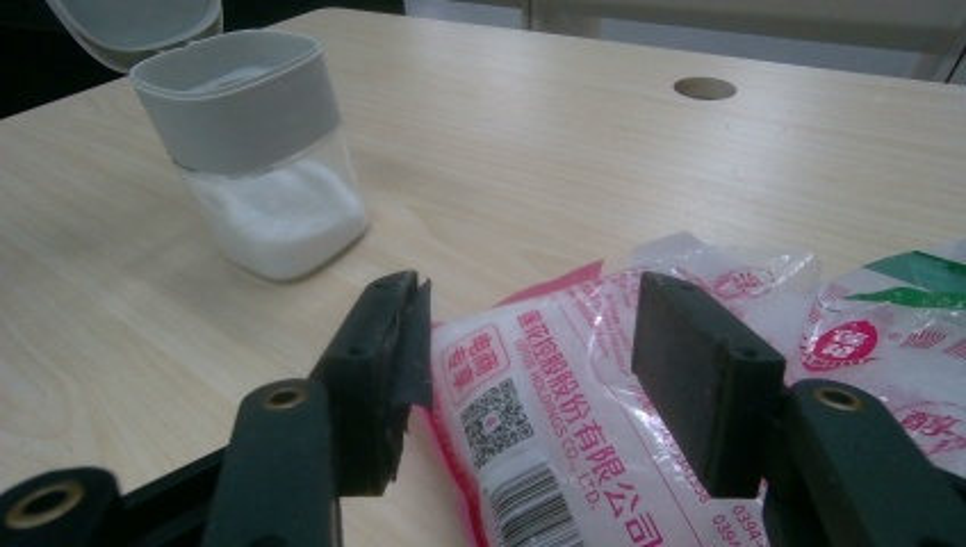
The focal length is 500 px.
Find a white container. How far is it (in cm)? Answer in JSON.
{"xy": [235, 96], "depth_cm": 19.7}
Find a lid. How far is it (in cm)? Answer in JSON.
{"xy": [126, 28], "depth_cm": 22.6}
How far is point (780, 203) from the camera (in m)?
0.287
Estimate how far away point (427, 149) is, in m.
0.365
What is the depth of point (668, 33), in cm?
183.0
